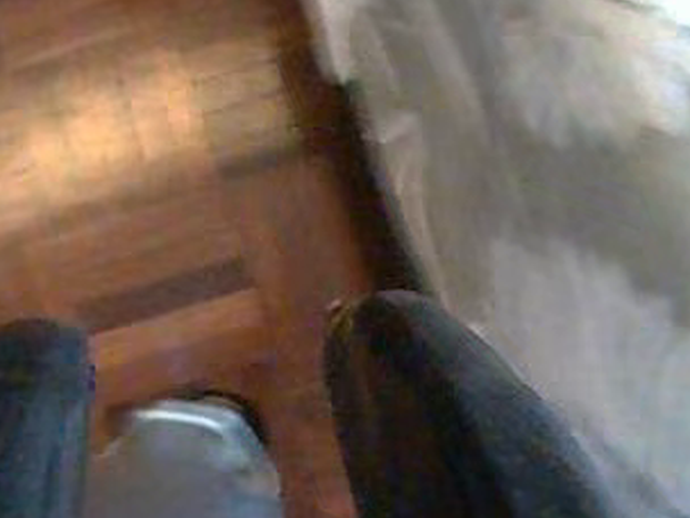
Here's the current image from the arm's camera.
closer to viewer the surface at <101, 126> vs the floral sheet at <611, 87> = the floral sheet at <611, 87>
